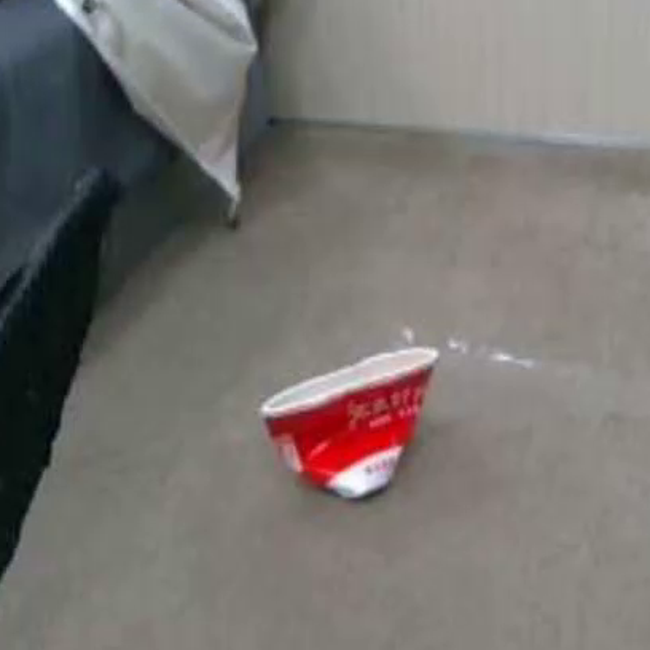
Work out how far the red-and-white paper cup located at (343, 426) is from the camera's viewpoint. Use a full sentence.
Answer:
The depth of the red-and-white paper cup located at (343, 426) is 69.5cm.
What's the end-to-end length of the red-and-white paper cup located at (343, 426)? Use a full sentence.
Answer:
From one end to the other, the red-and-white paper cup located at (343, 426) is roughly 13.0cm.
